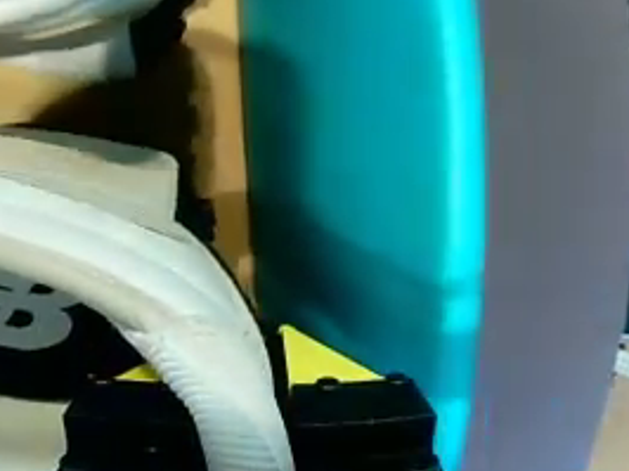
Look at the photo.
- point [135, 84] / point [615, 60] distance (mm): 335
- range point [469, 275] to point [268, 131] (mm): 106
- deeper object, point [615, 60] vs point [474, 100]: point [615, 60]
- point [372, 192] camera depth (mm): 118
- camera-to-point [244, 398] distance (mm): 76
